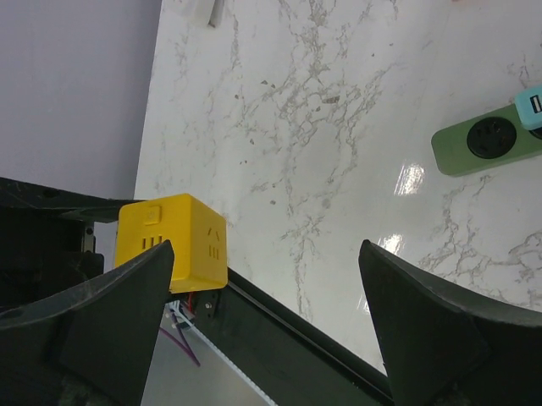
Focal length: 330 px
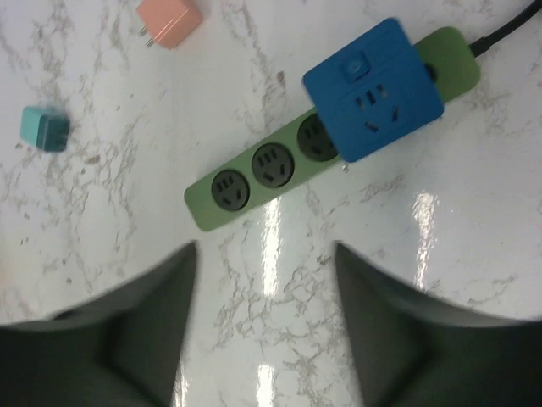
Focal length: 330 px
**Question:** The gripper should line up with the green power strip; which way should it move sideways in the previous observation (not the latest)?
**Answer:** right

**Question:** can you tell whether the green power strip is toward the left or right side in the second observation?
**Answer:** right

